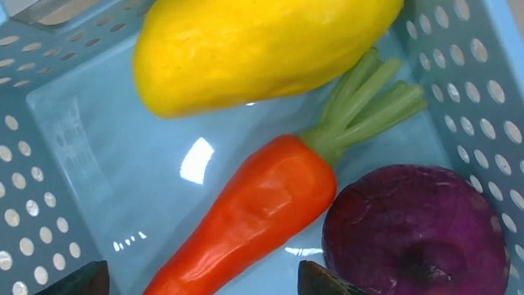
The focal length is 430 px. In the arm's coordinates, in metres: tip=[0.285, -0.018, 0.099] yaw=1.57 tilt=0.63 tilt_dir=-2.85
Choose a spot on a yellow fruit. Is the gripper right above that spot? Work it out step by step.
Yellow fruit: at (265, 24)
Spot straight below the gripper: (225, 227)
Gap right in the image ≈ 0.019 m
Gap up in the image ≈ 0.084 m
Image right, in the arm's axes = (cos(yaw), sin(yaw)) = (cos(1.57), sin(1.57)) = (0.001, 1.000)
Image up, in the arm's axes = (-sin(yaw), cos(yaw)) = (-1.000, 0.001)
Move = gap right · image right + gap up · image up = 0.019 · (0.001, 1.000) + 0.084 · (-1.000, 0.001) = (-0.084, 0.019) m
Target = tip + move = (0.285, -0.018) + (-0.084, 0.019) = (0.201, 0.001) m
Distance to move = √((-0.084)² + 0.019²) = 0.086 m
Lined up (within 0.02 m)? 0.086 ≥ 0.02, so no
